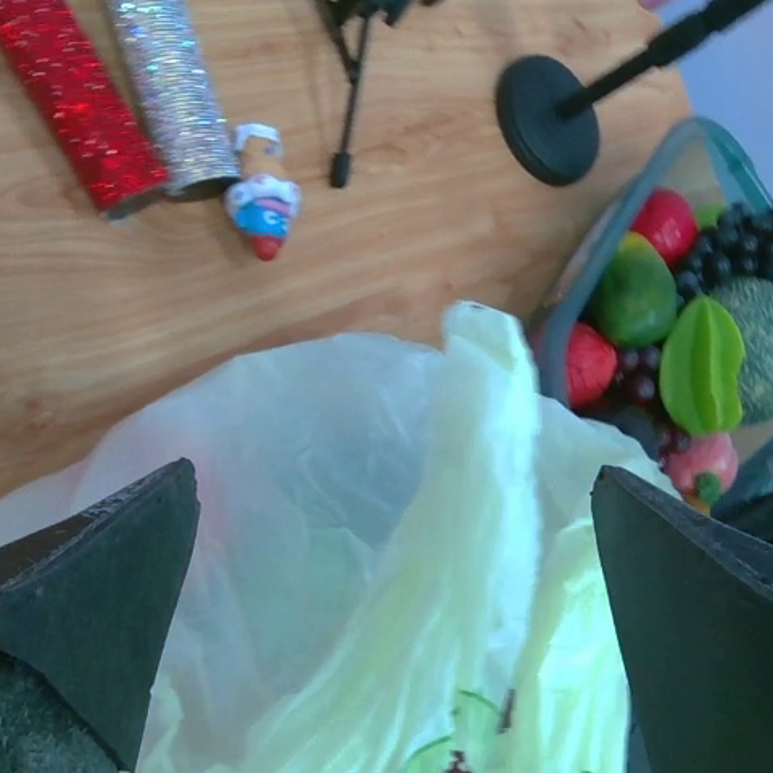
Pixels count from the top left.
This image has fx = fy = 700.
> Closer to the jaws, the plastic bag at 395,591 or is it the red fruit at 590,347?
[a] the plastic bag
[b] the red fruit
[a] the plastic bag
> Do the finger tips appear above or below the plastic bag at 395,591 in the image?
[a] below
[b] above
[b] above
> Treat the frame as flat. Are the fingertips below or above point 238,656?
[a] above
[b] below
[a] above
